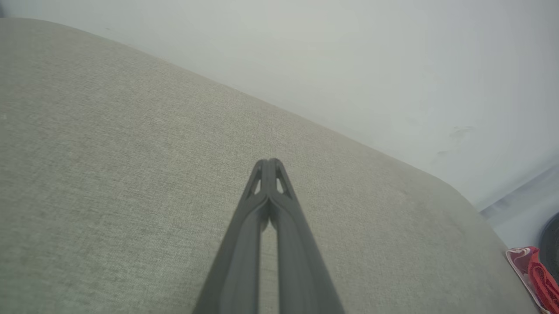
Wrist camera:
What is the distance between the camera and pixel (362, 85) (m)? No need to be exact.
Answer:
That's 0.63 m.
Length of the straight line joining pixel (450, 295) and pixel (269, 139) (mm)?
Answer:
309 mm or so.
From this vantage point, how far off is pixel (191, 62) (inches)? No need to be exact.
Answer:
The depth is 23 in.
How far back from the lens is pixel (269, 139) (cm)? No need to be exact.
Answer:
Close to 32 cm.
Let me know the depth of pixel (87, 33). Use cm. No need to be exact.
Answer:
34 cm.
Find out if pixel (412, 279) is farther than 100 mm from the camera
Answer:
yep
